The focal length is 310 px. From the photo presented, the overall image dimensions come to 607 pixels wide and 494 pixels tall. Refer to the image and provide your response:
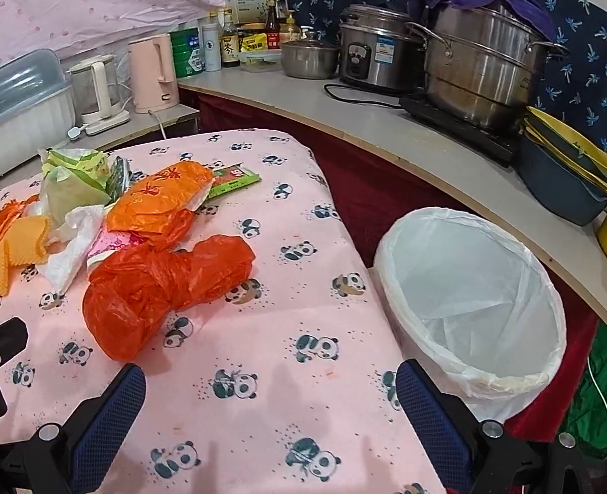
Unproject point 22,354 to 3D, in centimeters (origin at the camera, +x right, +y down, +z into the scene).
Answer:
(-28.1, 10.0, 19.9)

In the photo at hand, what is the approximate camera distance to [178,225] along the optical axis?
0.269m

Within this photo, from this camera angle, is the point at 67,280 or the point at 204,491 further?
the point at 67,280

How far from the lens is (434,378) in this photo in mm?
235

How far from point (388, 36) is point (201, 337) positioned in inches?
32.56

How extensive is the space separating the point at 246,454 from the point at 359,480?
81 mm

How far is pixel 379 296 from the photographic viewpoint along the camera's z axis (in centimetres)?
29.4

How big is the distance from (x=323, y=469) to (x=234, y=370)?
10.3cm

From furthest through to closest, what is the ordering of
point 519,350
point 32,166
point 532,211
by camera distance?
point 32,166 → point 532,211 → point 519,350

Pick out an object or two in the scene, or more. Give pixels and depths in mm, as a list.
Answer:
- lined bin (470, 294): 425 mm

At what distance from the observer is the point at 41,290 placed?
25.8 centimetres

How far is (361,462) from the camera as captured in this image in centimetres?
17.4

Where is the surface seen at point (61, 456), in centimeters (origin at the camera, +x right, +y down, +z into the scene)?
(-6.2, 5.3, 4.7)

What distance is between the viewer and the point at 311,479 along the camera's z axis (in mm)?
163

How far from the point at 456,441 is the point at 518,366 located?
0.352 metres

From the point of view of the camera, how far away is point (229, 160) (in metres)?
0.470

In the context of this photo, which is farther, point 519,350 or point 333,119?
point 333,119

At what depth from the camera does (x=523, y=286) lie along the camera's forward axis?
34.4 centimetres
